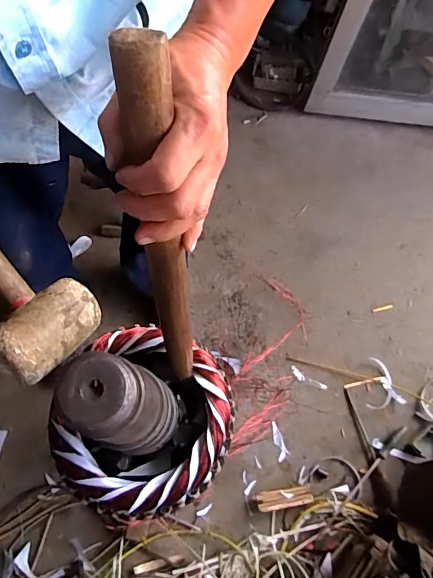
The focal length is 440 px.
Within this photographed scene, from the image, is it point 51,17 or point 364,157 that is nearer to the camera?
point 51,17

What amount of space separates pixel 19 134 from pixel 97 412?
13.08 inches

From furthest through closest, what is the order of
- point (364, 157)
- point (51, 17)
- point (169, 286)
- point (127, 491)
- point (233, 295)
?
1. point (364, 157)
2. point (233, 295)
3. point (127, 491)
4. point (169, 286)
5. point (51, 17)

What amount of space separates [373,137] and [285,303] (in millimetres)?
703

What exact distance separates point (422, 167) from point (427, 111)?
0.607ft

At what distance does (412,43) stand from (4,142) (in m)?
1.364

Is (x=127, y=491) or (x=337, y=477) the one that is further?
(x=337, y=477)

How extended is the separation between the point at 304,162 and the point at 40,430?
42.80 inches

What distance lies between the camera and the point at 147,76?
0.235m

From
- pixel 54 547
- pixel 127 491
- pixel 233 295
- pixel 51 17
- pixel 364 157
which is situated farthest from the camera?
pixel 364 157

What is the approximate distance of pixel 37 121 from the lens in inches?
16.28

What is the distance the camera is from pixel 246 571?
1.005 m

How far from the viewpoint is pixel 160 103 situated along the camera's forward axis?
0.250 m

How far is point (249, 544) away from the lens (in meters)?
1.034

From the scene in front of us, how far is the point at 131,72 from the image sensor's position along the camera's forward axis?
0.235 m

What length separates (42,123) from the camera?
0.418 metres

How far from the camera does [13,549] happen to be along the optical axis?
3.309 ft

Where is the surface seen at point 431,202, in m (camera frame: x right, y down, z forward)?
(0.695, -0.285, 1.416)

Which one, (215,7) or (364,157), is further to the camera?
(364,157)

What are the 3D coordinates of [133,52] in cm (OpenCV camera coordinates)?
(-4.5, -12.7, 22.7)

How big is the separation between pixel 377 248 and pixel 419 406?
18.23 inches

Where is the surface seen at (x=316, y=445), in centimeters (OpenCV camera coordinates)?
(24.9, 38.9, 112.9)

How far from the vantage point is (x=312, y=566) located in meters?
1.027
